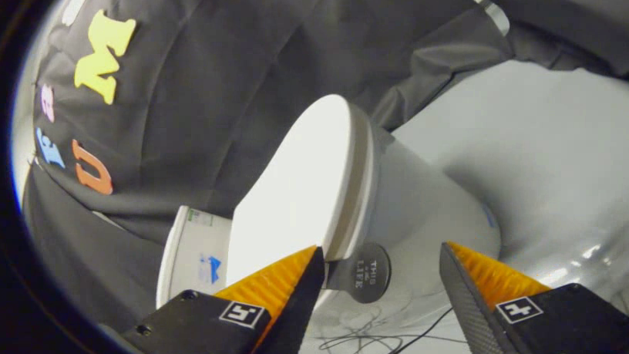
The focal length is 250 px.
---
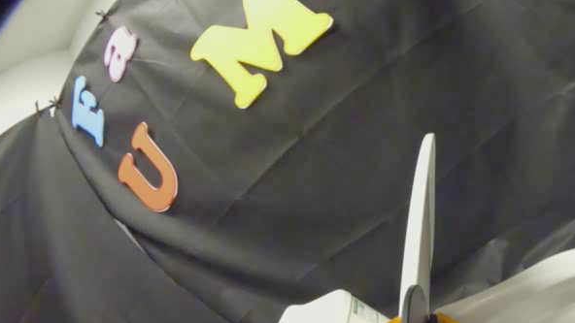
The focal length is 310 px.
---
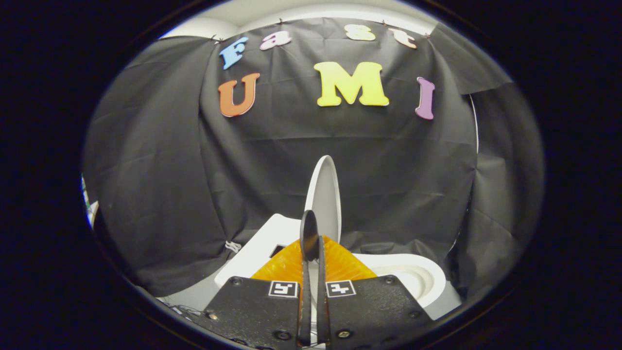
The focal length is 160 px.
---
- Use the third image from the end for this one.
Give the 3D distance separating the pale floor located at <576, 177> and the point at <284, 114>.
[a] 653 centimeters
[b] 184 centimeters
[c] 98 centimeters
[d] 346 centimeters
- c
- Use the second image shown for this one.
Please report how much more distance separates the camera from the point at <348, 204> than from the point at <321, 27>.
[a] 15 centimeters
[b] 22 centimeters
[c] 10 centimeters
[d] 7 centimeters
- a
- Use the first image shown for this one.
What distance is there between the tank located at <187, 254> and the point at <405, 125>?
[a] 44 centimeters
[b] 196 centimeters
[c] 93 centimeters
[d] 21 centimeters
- c
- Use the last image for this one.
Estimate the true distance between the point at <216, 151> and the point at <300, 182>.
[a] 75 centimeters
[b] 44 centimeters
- a
